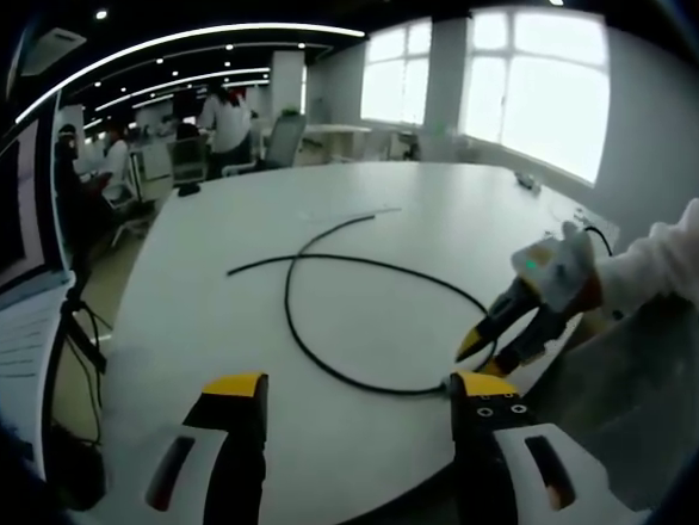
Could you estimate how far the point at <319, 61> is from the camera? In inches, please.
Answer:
179 in.
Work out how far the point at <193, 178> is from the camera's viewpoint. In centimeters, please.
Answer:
218 cm.
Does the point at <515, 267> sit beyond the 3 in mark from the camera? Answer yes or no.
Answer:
Yes.
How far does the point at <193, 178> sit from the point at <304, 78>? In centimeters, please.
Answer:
437 cm.
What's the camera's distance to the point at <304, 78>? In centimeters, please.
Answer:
475 cm.
